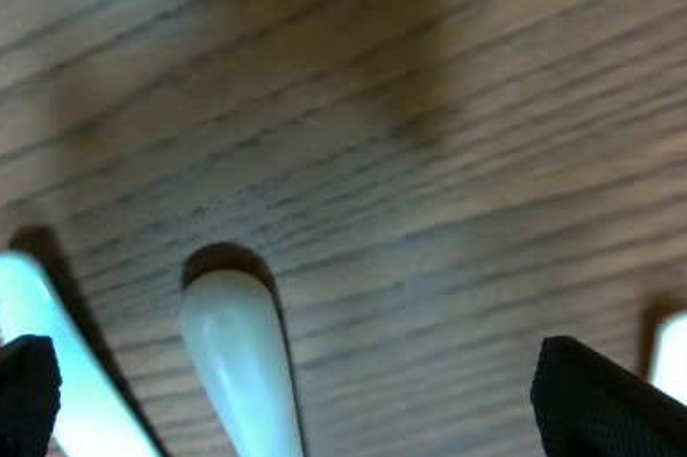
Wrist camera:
- Are my fingertips within 6 centimetres of the white plastic utensil at 230,322?
- yes
